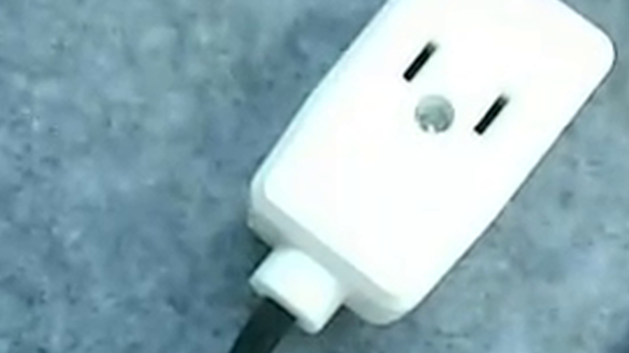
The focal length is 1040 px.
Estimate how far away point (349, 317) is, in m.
0.156
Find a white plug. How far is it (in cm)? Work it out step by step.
Pixel: (442, 110)
Endpoints: (324, 78), (495, 214)
Span in pixels = √((495 − 324)² + (214 − 78)²) = 218 px
True span ≈ 3.0 cm
Distance from the camera = focal length × true span / span in pixels = 1040 × 3.0 / 218 = 14.3 cm
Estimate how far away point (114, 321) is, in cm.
15.2
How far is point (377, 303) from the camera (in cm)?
14.2
